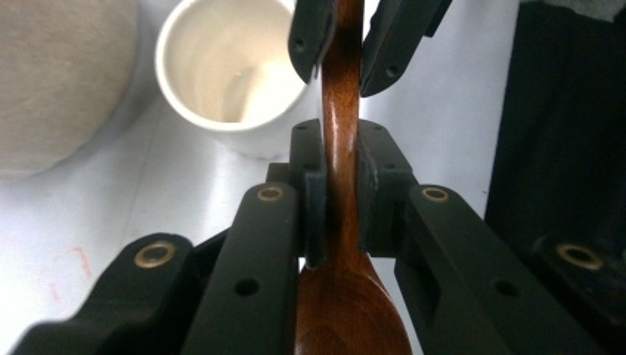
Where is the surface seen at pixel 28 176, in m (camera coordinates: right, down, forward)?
(-0.175, -0.001, 0.196)

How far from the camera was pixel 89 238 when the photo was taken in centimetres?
18.9

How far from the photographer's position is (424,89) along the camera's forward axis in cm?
19.2

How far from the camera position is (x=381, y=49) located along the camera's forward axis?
8.1 cm

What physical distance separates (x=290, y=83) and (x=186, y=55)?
2.74 inches

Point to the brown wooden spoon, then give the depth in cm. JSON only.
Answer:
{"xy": [340, 141], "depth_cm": 9.2}

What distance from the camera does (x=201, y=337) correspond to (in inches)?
1.72

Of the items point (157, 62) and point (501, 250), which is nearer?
point (501, 250)

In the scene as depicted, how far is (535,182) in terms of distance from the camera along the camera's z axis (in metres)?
0.194

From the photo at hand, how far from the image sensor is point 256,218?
70mm

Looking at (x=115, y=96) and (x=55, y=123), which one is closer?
(x=55, y=123)

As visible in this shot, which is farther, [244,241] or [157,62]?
[157,62]

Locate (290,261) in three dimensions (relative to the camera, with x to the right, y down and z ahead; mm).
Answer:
(-4, 15, 59)

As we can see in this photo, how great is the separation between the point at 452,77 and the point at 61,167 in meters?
0.245

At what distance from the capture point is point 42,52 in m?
0.127

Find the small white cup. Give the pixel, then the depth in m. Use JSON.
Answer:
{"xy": [231, 70], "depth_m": 0.182}

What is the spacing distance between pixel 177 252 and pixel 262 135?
3.15 inches

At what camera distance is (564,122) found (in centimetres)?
19.4

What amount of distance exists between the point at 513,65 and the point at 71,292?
0.971 ft
